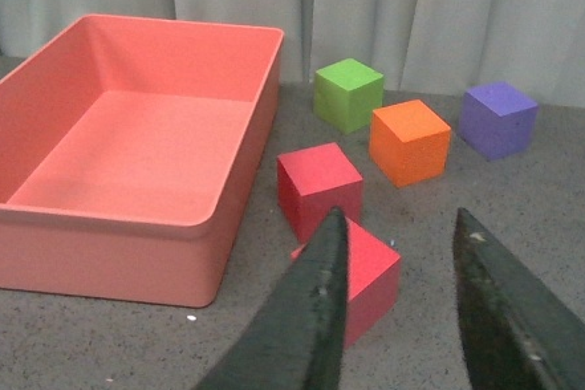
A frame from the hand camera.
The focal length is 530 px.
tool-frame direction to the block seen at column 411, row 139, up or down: Down
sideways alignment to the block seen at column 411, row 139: Right by 0.057 m
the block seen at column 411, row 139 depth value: 0.522 m
